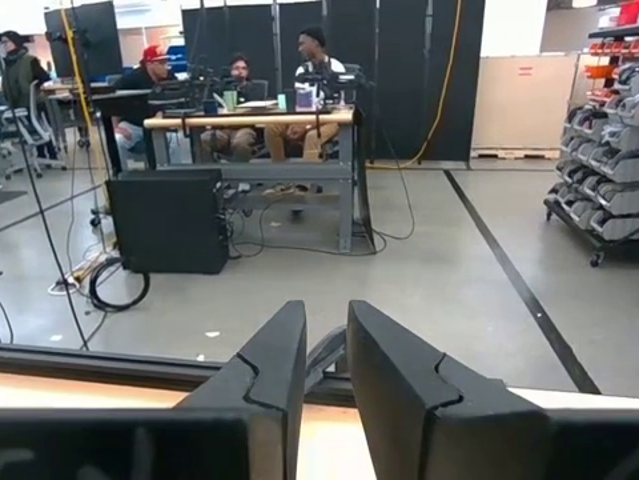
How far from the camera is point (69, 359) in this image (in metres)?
0.390

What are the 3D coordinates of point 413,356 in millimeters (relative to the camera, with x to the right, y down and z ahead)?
(16, 20, 75)

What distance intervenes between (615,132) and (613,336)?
1.202 m

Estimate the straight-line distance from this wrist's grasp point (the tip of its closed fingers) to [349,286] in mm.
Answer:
2273

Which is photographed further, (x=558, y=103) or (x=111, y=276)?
(x=558, y=103)

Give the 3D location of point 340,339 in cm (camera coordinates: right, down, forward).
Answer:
(1.7, 8.6, 37.6)

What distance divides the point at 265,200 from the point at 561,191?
6.783 feet

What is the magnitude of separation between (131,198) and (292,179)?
0.942 m

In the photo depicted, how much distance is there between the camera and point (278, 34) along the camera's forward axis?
4635 millimetres

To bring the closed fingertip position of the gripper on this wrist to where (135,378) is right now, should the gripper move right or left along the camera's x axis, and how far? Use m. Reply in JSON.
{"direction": "left", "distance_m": 0.165}

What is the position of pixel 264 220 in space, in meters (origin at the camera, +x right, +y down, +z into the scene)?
(-0.431, -0.149, 3.321)

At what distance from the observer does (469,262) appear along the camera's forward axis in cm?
261.9

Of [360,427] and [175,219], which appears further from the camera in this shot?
[175,219]

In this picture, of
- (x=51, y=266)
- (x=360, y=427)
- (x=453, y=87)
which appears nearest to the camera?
(x=360, y=427)

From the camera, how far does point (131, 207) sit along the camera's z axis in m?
2.359

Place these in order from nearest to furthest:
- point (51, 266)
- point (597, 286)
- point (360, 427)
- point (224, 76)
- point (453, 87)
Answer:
point (360, 427) < point (597, 286) < point (51, 266) < point (224, 76) < point (453, 87)

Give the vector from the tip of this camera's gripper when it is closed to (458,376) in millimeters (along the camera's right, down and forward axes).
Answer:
(18, 2, -41)

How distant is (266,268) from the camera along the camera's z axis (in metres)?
2.561

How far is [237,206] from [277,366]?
2.879 meters

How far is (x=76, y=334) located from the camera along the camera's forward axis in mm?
1943

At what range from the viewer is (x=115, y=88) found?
282.5 centimetres

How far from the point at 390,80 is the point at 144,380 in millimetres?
4794

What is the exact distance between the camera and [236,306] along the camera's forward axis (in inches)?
85.55

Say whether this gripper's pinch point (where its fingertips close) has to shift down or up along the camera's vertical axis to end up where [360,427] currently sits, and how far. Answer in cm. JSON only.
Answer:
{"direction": "down", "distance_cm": 12.2}

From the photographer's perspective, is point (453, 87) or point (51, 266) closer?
point (51, 266)

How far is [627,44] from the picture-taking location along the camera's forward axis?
252.9cm

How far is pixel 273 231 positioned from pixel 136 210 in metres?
1.025
